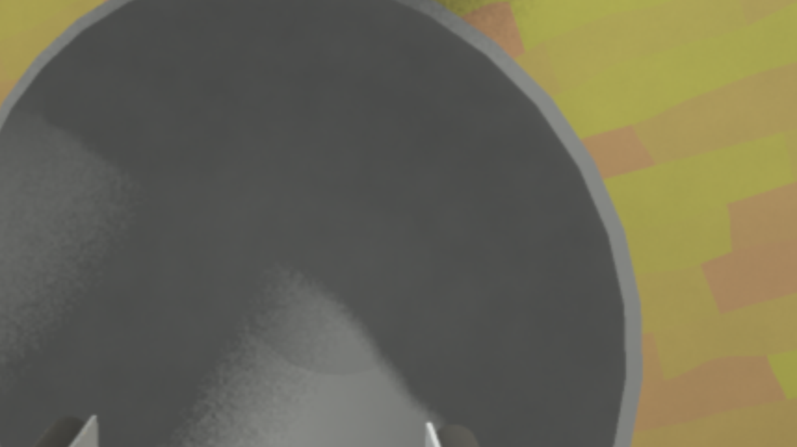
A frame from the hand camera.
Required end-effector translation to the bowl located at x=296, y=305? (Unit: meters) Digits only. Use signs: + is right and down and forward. (0.004, -0.001, 0.097)
